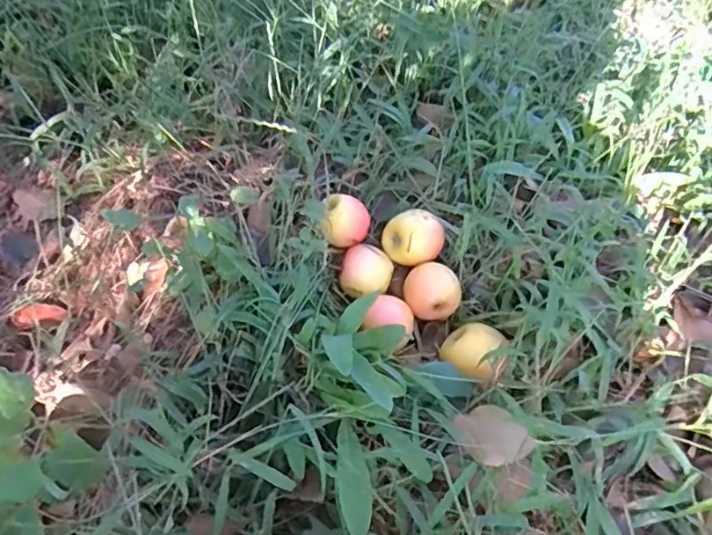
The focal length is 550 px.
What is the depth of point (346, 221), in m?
0.528
